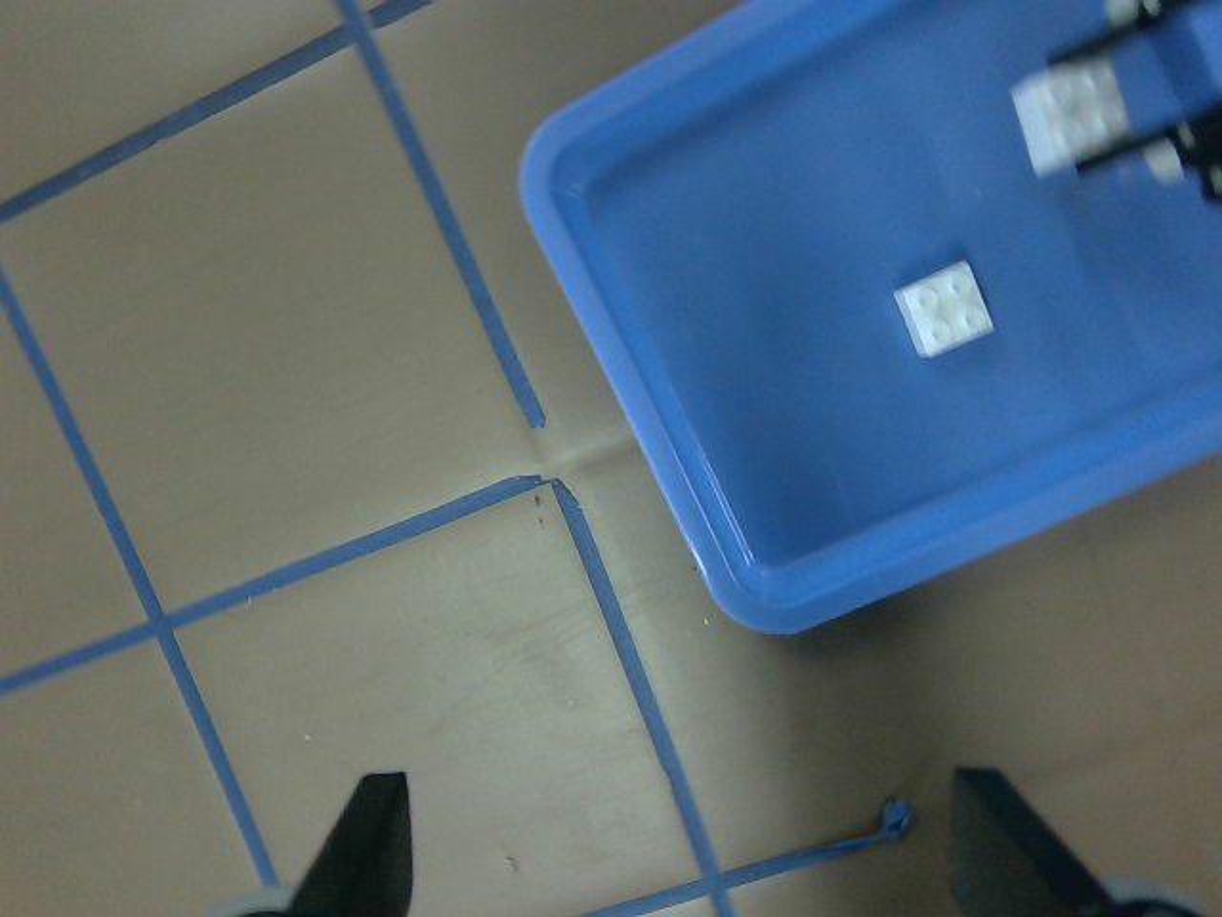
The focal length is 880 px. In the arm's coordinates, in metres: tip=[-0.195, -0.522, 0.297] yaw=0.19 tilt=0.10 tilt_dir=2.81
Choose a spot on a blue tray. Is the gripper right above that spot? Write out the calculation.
Blue tray: at (732, 205)
Going straight down, the gripper lands at: (691, 548)
Gap right in the image ≈ 0.022 m
Gap up in the image ≈ 0.171 m
Image right, in the arm's axes = (cos(yaw), sin(yaw)) = (cos(0.19), sin(0.19)) = (0.982, 0.189)
Image up, in the arm's axes = (-sin(yaw), cos(yaw)) = (-0.189, 0.982)
Move = gap right × image right + gap up × image up = 0.022 × (0.982, 0.189) + 0.171 × (-0.189, 0.982) = (-0.011, 0.172) m
Target = tip + move = (-0.195, -0.522) + (-0.011, 0.172) = (-0.206, -0.350) m
Distance to move = √((-0.011)² + 0.172²) = 0.172 m
Lined up (within 0.02 m)? 0.172 ≥ 0.02, so no
